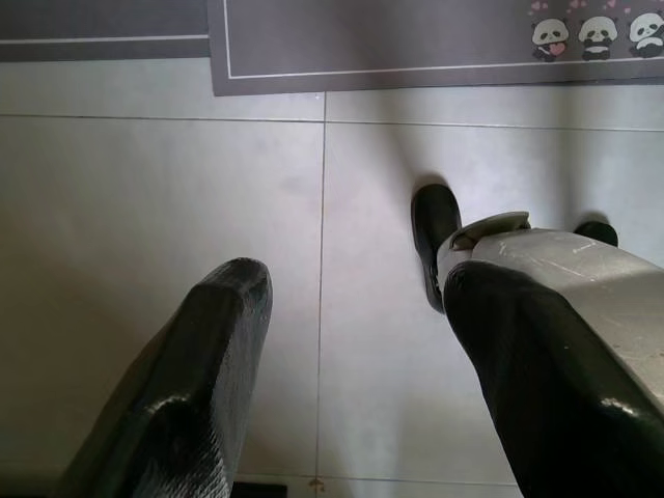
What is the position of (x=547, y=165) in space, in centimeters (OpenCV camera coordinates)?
(31.1, -11.7, 60.3)

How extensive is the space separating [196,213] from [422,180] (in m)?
0.34

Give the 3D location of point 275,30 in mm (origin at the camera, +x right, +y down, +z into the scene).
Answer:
(-80, -302, 584)

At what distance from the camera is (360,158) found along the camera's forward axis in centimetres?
61.4

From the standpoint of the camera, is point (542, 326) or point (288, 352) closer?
point (542, 326)

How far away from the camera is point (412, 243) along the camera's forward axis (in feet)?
2.09

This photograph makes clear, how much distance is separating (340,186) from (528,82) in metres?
0.30

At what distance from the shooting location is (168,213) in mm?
645

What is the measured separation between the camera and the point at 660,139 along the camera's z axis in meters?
0.59

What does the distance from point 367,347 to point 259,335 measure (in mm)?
603

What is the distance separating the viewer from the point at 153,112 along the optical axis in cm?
61.6

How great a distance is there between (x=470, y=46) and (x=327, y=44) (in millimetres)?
198

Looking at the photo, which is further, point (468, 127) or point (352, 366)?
point (352, 366)

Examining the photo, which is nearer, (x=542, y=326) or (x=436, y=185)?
(x=542, y=326)

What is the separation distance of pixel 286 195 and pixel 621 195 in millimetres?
492

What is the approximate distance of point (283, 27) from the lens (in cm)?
58.2

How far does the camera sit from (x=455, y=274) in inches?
3.91

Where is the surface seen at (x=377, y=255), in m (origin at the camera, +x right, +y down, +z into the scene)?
(0.068, 0.014, 0.642)

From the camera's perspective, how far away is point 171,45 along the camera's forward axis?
595mm

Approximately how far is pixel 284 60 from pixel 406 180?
0.24 metres

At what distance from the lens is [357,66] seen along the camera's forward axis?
0.59 meters
